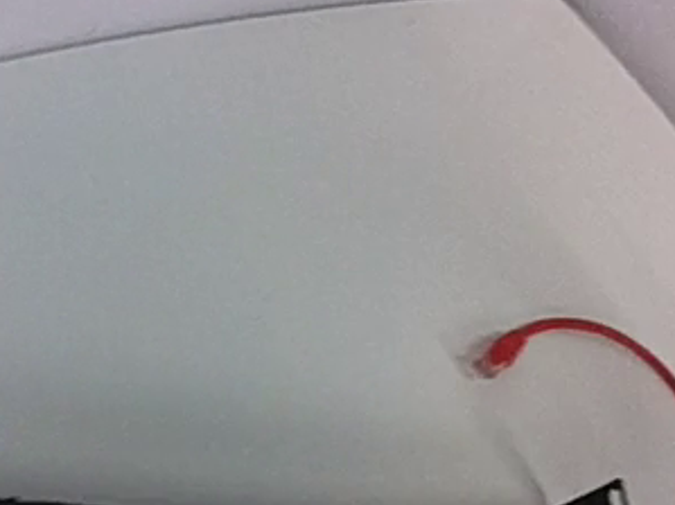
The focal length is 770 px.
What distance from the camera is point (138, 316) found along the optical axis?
0.995ft

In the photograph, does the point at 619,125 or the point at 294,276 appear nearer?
the point at 294,276

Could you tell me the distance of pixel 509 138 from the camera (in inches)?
20.06

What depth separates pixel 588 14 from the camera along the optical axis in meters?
0.734

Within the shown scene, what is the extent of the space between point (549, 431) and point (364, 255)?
131mm

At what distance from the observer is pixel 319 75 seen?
1.470 ft

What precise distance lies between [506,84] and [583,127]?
2.91 inches

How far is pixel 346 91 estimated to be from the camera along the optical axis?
1.482 feet

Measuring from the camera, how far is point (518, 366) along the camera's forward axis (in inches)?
15.46

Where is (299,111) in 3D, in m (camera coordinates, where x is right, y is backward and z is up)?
(-0.020, -0.420, 0.078)

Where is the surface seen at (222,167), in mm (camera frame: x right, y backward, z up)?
(-56, -370, 41)

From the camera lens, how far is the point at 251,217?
362 millimetres

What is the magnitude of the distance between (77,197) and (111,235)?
24mm

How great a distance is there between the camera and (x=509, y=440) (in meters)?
0.361

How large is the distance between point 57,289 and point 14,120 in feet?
0.300

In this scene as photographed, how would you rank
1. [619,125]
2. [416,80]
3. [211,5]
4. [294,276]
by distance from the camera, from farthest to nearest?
[619,125]
[416,80]
[211,5]
[294,276]

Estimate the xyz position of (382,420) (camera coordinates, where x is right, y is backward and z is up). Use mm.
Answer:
(21, -333, -73)

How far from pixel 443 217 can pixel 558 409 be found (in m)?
0.122

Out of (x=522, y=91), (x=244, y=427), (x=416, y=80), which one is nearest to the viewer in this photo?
(x=244, y=427)

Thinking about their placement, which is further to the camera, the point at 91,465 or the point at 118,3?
the point at 118,3

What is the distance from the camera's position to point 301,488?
29.5cm

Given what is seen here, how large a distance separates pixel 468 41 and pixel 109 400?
401 millimetres

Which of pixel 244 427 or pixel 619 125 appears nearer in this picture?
pixel 244 427
